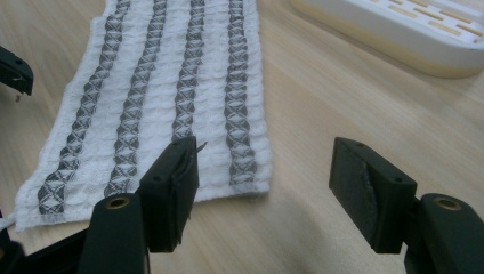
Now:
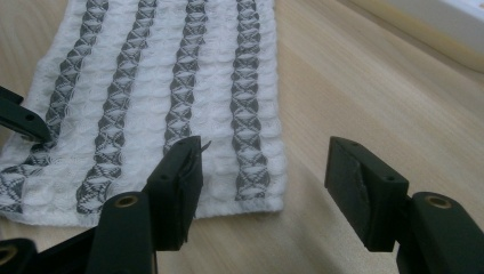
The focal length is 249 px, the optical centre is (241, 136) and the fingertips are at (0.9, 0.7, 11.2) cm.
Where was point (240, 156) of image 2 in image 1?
[233, 151]
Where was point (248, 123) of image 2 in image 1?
[239, 125]
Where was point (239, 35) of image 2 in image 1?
[230, 56]
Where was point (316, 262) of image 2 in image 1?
[305, 240]
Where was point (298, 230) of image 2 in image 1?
[284, 209]
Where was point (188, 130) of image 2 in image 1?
[191, 133]
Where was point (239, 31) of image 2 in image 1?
[230, 53]
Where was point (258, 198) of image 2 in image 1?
[247, 182]
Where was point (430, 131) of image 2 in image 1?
[393, 125]
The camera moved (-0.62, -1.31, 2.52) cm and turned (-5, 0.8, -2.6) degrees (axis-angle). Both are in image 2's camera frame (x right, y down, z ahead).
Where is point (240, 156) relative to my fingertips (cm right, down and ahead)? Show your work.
Match in image 1: (233, 151)
Lens distortion: small
Without the rotation = (233, 151) rotated by (5, -0.8, 2.6) degrees = (229, 129)
Shift in y = 129 - 156 = -27 px
Pixels from centre = 129 - 136 = -7 px
Depth = (focal length * move down - pixels from centre * move ahead) / shift = (249 * (-1.31) - (-7) * 2.52) / (-27) = (-326.19 - (-17.64)) / (-27) = -308.55 / (-27) = 11.4 cm
Right of the camera = (x - centre x) * depth / focal length = (240 - 241) * 11.4 / 249 = 0.0 cm
Down from the camera = (y - centre y) * depth / focal length = (156 - 136) * 11.4 / 249 = 0.9 cm
Offset = (right, down, depth) - fingertips = (0.0, 0.9, 11.4) - (0.9, 0.7, 11.2) = (-0.9, 0.2, 0.2) cm
Between the fingers? yes
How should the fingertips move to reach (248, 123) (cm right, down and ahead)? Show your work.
Match in image 1: (239, 125)
Lens distortion: small
Without the rotation = (239, 125) rotated by (5, -0.8, 2.6) degrees = (236, 103)
Shift in y = 103 - 123 = -20 px
Pixels from centre = 103 - 136 = -33 px
Depth = (focal length * move down - pixels from centre * move ahead) / shift = (249 * (-1.31) - (-33) * 2.52) / (-20) = (-326.19 - (-83.16)) / (-20) = -243.03 / (-20) = 12.2 cm
Right of the camera = (x - centre x) * depth / focal length = (248 - 241) * 12.2 / 249 = 0.3 cm
Down from the camera = (y - centre y) * depth / focal length = (123 - 136) * 12.2 / 249 = -0.6 cm
Offset = (right, down, depth) - fingertips = (0.3, -0.6, 12.2) - (0.9, 0.7, 11.2) = (-0.6, -1.3, 1.0) cm
Between the fingers? maybe
